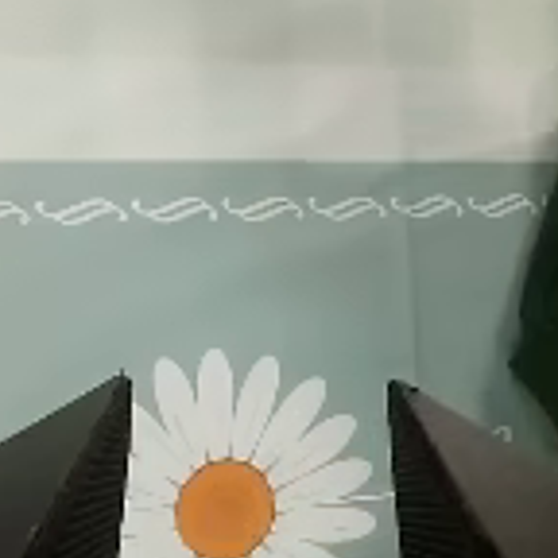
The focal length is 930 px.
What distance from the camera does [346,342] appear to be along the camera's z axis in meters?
0.366

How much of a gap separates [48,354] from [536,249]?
0.204 meters

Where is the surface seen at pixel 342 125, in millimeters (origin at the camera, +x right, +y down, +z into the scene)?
(25, -61, 370)

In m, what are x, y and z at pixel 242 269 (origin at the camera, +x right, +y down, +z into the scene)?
(-0.014, -0.004, 0.355)

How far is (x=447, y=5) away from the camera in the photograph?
0.387m

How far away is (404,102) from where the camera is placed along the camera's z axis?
1.243 ft

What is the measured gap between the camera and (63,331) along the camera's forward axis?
1.094 ft

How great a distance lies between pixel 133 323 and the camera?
1.119 feet

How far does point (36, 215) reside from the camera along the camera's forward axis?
0.333 meters

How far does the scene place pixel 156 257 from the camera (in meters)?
0.345

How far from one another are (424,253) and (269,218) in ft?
0.219

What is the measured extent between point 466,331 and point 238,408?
10.1 cm

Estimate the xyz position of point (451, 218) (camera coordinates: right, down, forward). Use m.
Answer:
(0.071, -0.025, 0.382)

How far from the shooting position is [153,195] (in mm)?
346

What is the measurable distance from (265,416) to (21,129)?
0.455 feet

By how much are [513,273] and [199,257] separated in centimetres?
13.4

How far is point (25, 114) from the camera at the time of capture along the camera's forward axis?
0.334 meters

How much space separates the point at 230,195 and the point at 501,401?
141 millimetres
